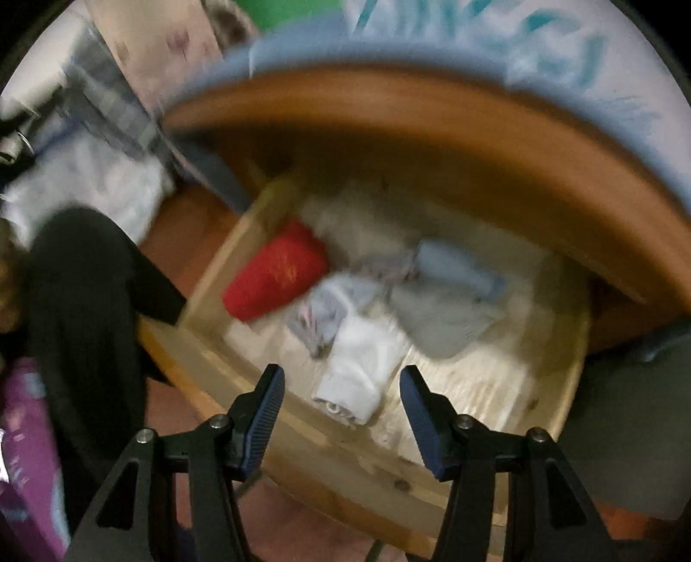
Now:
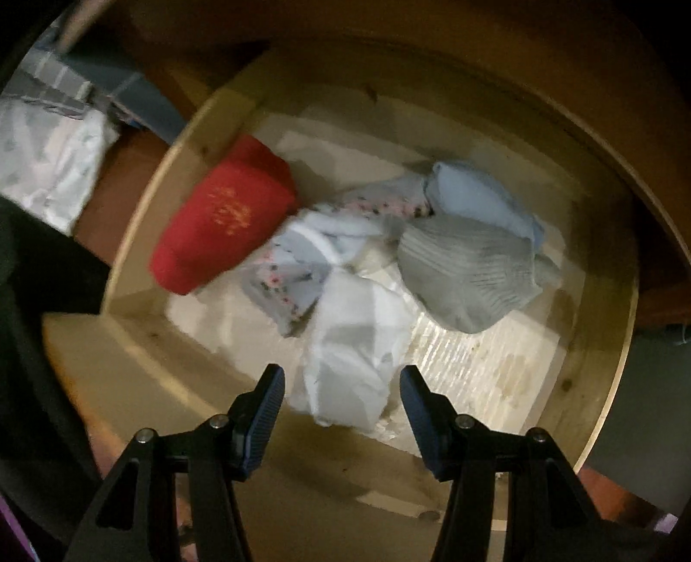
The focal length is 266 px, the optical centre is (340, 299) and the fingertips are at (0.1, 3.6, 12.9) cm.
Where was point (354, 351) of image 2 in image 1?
[360, 369]
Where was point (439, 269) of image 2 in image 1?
[421, 313]
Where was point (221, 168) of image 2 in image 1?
[278, 239]
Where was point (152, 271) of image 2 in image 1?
[224, 304]
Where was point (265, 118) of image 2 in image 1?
[307, 199]
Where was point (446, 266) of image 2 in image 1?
[426, 311]
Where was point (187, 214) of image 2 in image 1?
[253, 268]
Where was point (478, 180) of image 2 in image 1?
[449, 252]
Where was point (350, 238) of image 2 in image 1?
[362, 292]
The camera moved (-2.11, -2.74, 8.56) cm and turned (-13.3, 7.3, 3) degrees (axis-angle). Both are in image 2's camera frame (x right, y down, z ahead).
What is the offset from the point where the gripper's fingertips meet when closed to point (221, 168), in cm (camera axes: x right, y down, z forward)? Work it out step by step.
In image 1: (278, 239)
Lens distortion: too large to triangulate
Depth ≈ 16.1 cm
Right of the camera ≈ -8.6 cm
Down from the camera ≈ -9.4 cm
Offset = (right, down, depth) - fingertips = (-8.6, -9.4, 16.1) - (0.1, 3.6, 12.9) = (-8.7, -13.0, 3.2) cm
If I closed now, would that point be between the fingertips? no
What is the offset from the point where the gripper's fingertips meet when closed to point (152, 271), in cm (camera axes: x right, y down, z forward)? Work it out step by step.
In image 1: (224, 304)
Lens distortion: too large to triangulate
Depth ≈ 15.4 cm
Right of the camera ≈ -13.3 cm
Down from the camera ≈ -2.0 cm
Offset = (right, down, depth) - fingertips = (-13.3, -2.0, 15.4) - (0.1, 3.6, 12.9) = (-13.4, -5.6, 2.5) cm
If I closed now, would that point be between the fingertips? no
